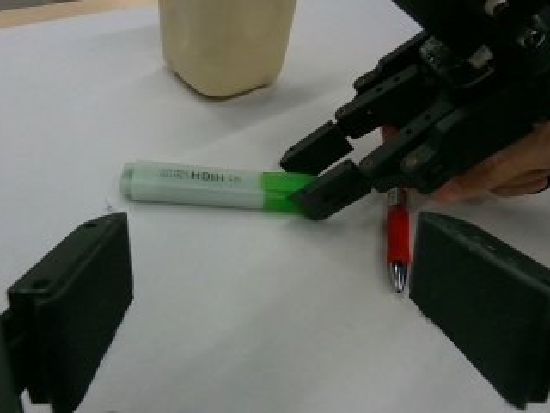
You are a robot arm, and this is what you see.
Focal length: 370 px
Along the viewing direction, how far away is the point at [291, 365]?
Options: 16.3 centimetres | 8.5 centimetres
16.3 centimetres

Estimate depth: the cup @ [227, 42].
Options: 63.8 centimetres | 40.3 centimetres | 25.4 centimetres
25.4 centimetres

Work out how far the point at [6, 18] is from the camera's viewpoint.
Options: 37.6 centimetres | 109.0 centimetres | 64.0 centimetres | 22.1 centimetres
37.6 centimetres

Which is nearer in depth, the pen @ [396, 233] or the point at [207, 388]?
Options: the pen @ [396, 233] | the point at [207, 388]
the point at [207, 388]

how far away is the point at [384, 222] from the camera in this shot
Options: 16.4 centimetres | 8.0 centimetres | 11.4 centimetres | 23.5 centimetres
23.5 centimetres

